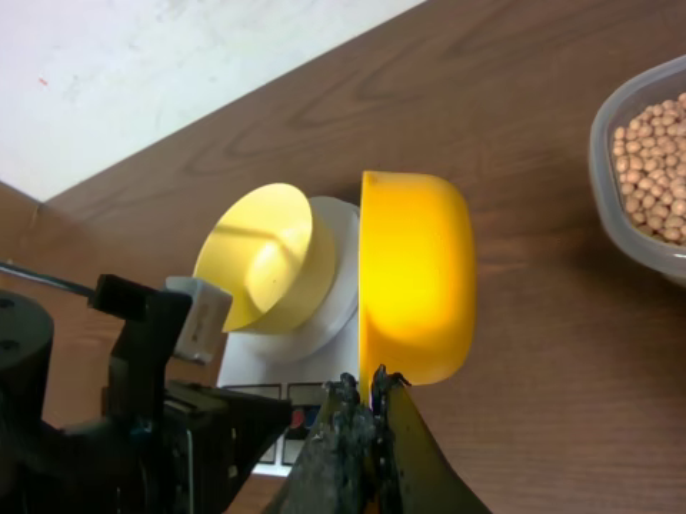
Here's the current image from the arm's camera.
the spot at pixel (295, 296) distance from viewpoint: 12 inches
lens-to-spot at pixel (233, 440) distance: 10 inches
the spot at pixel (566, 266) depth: 11 inches
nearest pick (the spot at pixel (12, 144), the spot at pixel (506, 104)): The spot at pixel (506, 104)
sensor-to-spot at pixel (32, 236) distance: 36 inches
